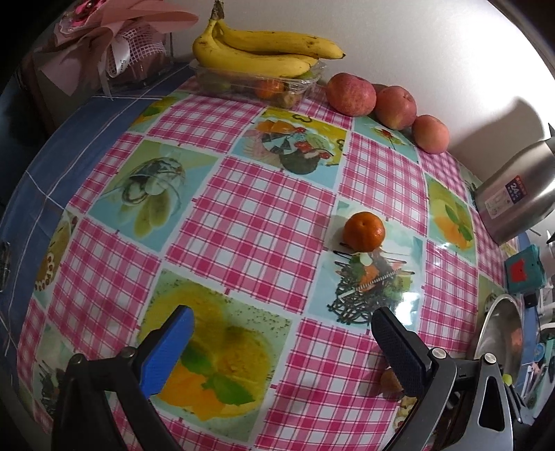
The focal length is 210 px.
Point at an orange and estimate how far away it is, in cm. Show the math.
Location: (364, 231)
Endpoints: (363, 211), (363, 252)
Apparent size = 252 − 211 = 41 px
True size ≈ 3.6 cm
Depth = focal length × true size ÷ apparent size = 210 × 3.6 ÷ 41 = 18.4 cm
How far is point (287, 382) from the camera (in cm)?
14.3
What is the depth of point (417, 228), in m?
0.216
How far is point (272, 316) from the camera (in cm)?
16.1
